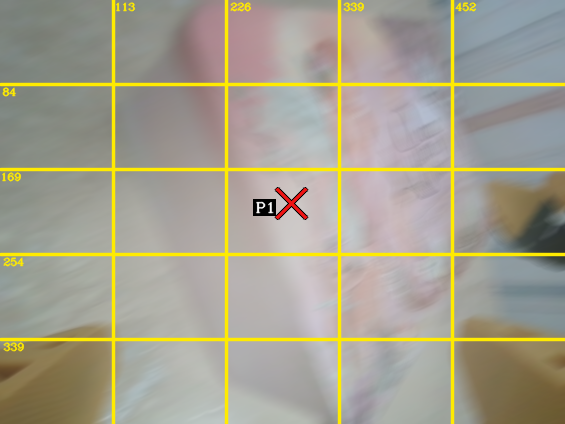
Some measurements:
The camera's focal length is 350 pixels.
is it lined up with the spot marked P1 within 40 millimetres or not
Yes
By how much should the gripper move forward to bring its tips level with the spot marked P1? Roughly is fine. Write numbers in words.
Forty-nine millimetres
